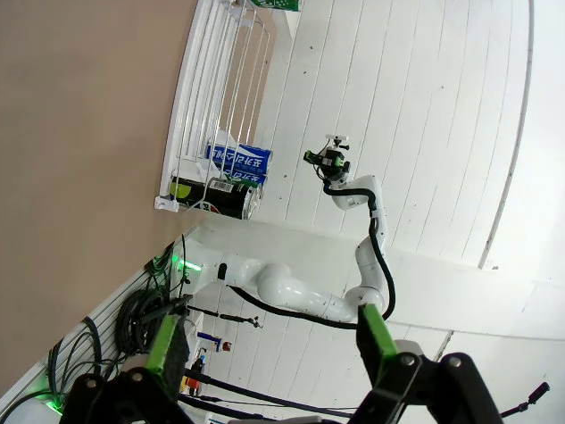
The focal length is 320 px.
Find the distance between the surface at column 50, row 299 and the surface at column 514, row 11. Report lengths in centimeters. 294.1 centimeters
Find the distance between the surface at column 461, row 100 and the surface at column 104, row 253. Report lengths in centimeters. 228.6 centimeters
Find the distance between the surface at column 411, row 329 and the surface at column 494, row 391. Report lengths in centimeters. 145.2 centimeters
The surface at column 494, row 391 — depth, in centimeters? 241.7 centimeters
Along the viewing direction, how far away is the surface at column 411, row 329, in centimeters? 229.4 centimeters
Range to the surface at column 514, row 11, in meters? 1.654 meters
